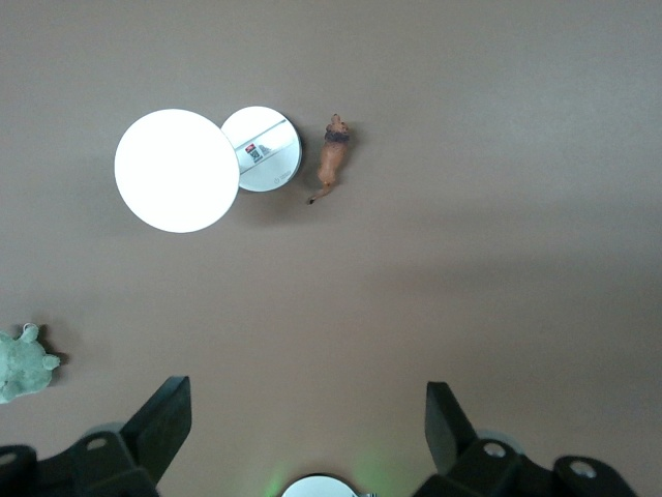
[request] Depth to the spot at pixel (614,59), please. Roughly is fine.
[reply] 57 centimetres.
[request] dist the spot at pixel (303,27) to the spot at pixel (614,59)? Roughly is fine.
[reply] 45 centimetres.
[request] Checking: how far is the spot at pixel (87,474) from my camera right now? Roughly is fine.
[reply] 9 centimetres.
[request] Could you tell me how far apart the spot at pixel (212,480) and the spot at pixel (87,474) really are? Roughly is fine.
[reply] 73 centimetres.
